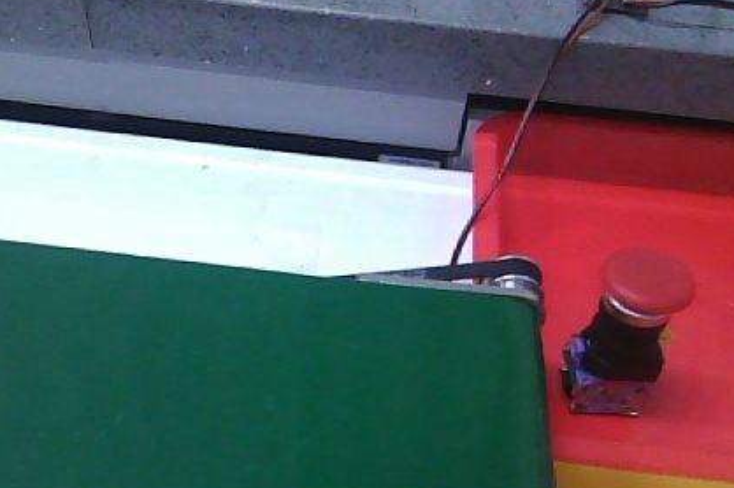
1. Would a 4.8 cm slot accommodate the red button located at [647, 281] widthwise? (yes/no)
yes
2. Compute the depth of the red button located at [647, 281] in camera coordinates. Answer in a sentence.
The camera is 35.7 cm from the red button located at [647, 281].
